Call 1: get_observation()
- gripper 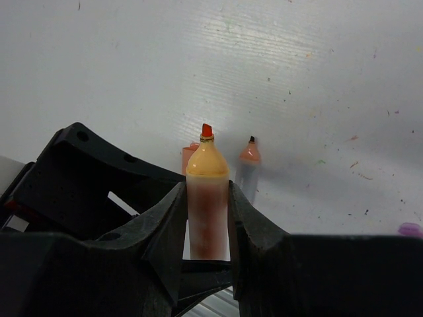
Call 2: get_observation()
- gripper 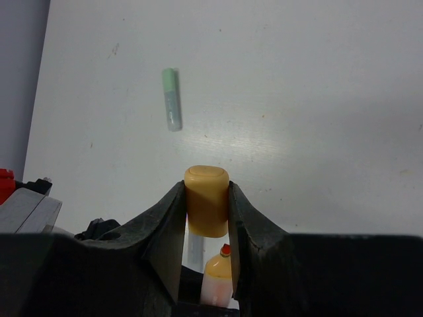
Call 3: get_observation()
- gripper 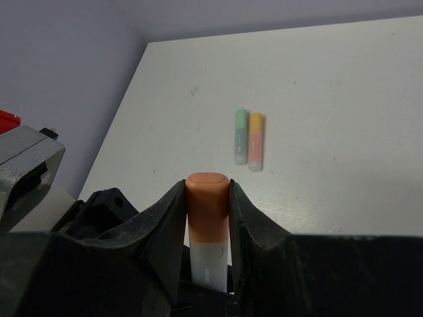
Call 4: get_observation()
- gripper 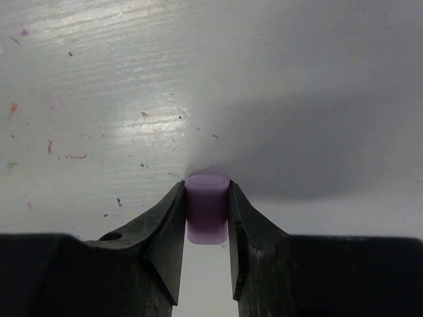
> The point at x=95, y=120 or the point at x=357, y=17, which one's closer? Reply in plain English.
The point at x=357, y=17, by the look of it.
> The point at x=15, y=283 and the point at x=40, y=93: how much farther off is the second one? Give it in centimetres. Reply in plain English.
Looks like 10.7 cm.
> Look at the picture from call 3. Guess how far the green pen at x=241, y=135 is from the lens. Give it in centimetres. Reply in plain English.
Close to 51.9 cm.
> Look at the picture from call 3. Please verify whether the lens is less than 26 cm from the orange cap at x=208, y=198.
Yep
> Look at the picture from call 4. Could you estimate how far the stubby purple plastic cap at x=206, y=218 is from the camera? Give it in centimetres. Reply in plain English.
Maybe 13.8 cm.
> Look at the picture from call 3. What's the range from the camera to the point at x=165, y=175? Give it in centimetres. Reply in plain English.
Depth: 58.7 cm.
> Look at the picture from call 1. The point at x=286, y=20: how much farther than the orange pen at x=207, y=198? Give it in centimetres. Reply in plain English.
Estimated 11.4 cm.
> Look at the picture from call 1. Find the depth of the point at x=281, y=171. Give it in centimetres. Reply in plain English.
Around 29.1 cm.
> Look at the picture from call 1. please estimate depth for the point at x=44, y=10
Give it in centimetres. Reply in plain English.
Approximately 37.1 cm.
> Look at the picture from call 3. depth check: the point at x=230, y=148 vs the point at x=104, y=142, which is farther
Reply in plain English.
The point at x=104, y=142, it's more distant.
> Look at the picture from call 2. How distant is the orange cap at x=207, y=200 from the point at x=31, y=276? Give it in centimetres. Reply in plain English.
They're about 10.5 cm apart.
